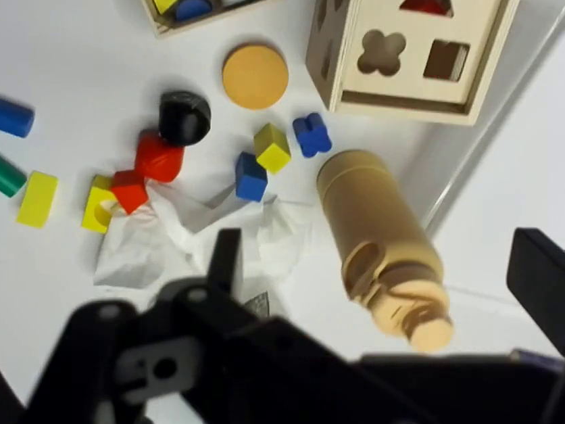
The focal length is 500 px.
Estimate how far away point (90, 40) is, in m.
0.51
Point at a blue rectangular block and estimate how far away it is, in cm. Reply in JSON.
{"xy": [251, 176], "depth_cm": 54.7}
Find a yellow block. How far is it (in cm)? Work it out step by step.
Location: (38, 199)
Edges: (30, 225), (46, 174)
Apparent size = sqrt((46 - 30)^2 + (225 - 174)^2) = 53 px
Physical size: about 6.4 cm
Distance from the camera = focal length * physical size / apparent size = 500 * 6.4 / 53 = 60.4 cm
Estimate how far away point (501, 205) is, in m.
0.54
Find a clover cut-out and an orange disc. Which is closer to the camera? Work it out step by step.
Clover cut-out: at (383, 47), depth: about 42.7 cm
Orange disc: at (254, 67), depth: about 52.8 cm
Depths: 42.7 < 52.8
Answer: clover cut-out
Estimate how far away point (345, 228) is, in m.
0.51
